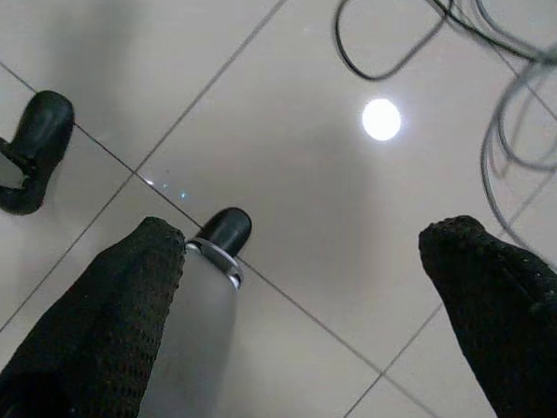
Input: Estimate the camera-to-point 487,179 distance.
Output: ~65.6 cm
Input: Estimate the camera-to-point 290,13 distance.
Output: ~58.9 cm
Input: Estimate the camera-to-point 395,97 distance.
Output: ~62.5 cm
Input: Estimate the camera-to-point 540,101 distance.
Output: ~65.0 cm
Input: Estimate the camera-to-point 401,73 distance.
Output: ~62.0 cm
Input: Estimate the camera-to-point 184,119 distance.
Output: ~58.6 cm
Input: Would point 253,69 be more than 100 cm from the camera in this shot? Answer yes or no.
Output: No
